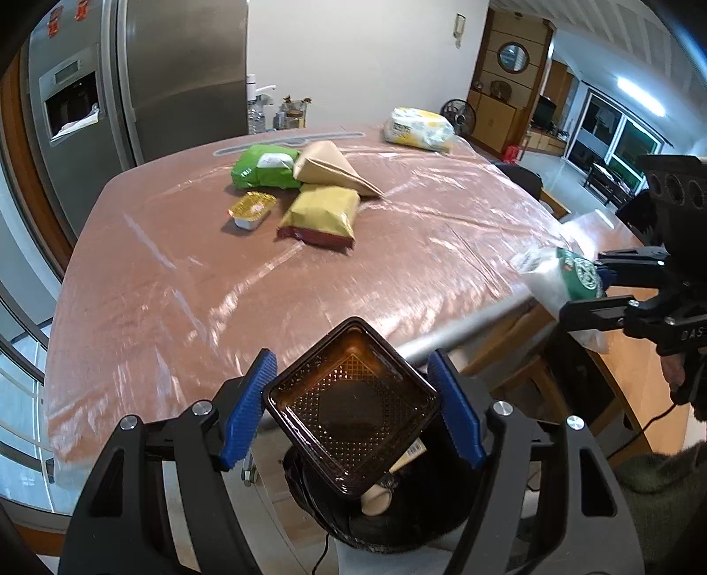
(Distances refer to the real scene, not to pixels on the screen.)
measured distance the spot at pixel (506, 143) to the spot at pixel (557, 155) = 2744 mm
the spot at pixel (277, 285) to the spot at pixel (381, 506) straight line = 359 mm
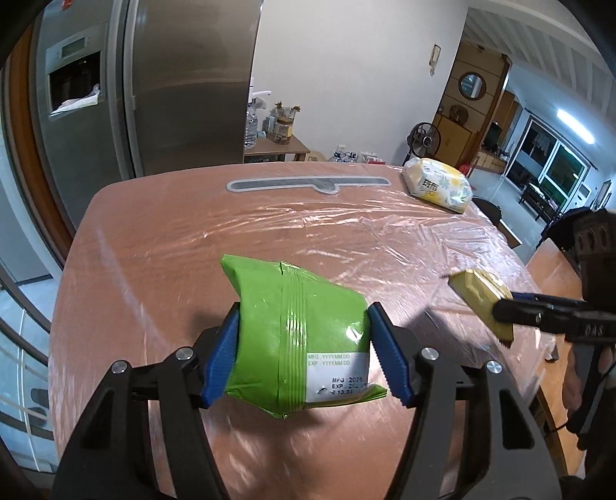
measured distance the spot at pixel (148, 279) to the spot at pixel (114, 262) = 51 mm
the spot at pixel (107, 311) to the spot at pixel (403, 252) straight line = 316 mm
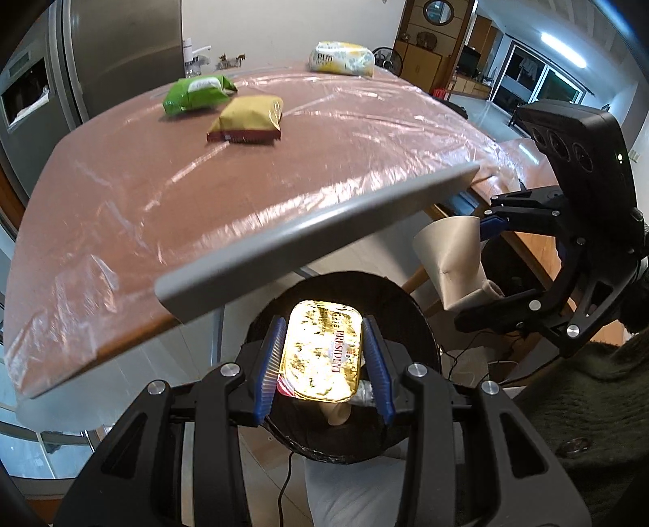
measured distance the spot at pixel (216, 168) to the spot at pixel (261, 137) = 51 mm
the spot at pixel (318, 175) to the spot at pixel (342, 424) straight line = 256 mm
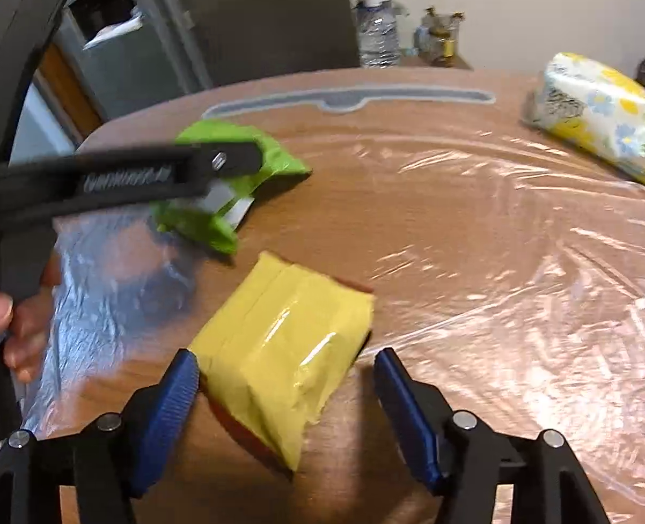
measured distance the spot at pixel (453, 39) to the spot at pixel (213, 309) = 1469 mm
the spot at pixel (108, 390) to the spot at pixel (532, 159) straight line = 292 mm
